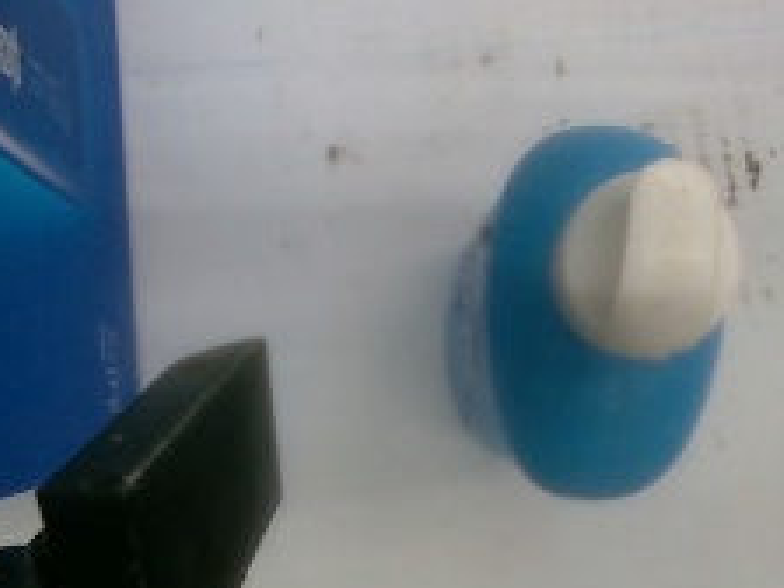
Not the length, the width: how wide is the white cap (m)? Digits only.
0.03

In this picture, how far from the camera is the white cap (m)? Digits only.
0.13

